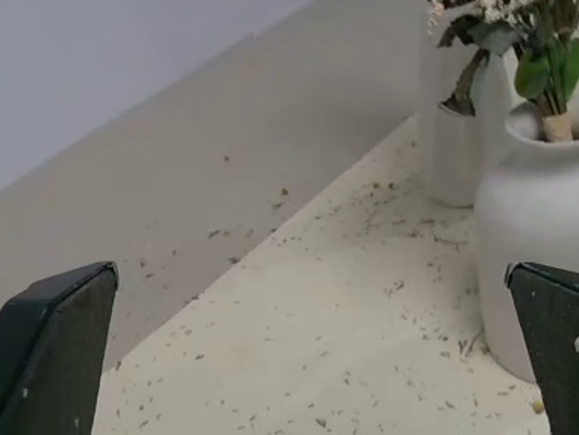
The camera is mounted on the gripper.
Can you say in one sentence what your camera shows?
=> Two dark gripper fingers frame a pale surface scattered with small dry plant bits, with white vases of flowers and greenery on the right.
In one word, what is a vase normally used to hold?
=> Flowers
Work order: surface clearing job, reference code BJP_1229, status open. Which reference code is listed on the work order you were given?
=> It is BJP_1229.
Measure the straight-line distance from the spot at pixel x=391, y=168 to the squat rounded matte white vase at x=560, y=238. (Unit: inches)
=> Around 10.3 inches.
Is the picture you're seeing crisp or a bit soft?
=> It is a bit soft, with fine details looking slightly blurred.
Based on this photo, what's the distance between the pale table at x=222, y=206 and the spot at pixel x=305, y=319 in inches?
=> About 6.8 inches.
